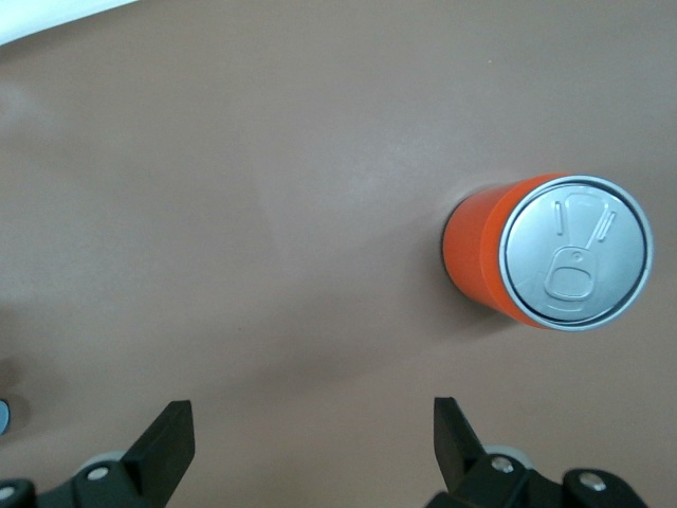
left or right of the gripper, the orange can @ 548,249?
Right
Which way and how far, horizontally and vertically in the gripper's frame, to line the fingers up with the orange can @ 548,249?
Right by 23.1 cm, up by 3.5 cm
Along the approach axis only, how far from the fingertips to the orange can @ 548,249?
26.8 cm
